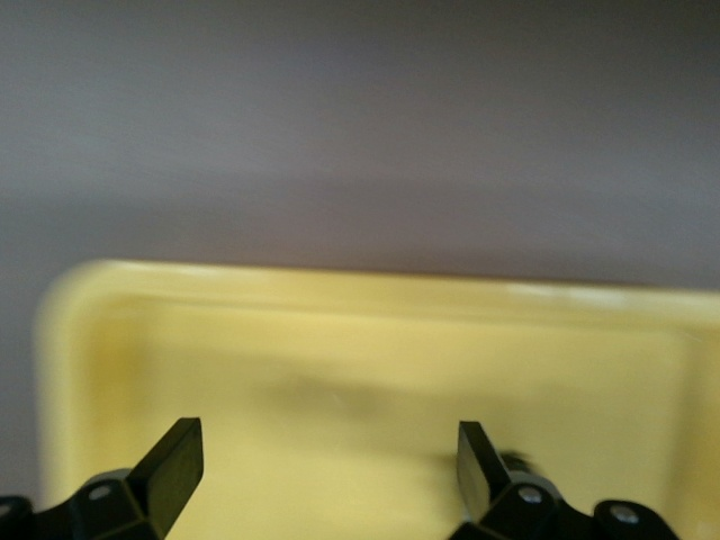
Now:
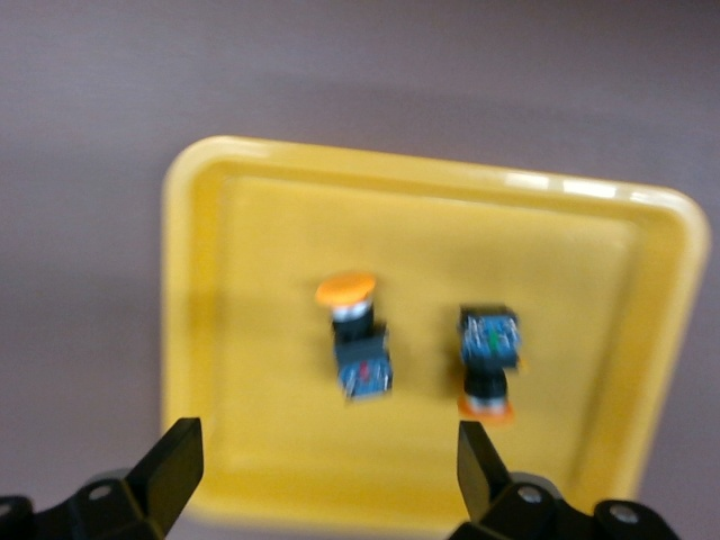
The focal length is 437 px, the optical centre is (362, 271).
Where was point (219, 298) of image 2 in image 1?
hidden
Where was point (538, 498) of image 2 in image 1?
on the gripper
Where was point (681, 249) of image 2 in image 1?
out of view
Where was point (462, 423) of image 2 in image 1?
on the gripper
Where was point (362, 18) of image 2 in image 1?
[308, 95]
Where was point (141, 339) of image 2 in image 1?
hidden
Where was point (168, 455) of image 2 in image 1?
on the gripper
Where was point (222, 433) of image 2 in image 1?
out of view
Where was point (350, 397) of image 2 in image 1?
out of view
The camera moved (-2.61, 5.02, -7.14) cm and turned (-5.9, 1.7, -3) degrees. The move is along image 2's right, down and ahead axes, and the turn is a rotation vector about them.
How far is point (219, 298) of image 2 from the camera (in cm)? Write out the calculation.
In image 1: hidden, so can't triangulate
Depth ≈ 30.1 cm
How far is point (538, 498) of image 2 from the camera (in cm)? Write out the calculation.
In image 1: it moves with the camera, so can't triangulate
Depth ≈ 10.1 cm
